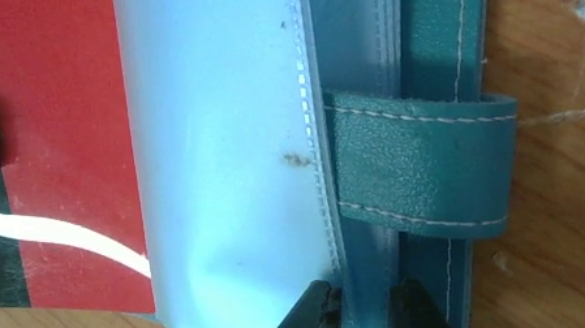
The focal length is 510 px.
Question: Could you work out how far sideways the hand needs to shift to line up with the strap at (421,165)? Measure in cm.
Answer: 0.8 right

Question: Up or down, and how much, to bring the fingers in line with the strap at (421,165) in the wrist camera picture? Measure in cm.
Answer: 3.2 up

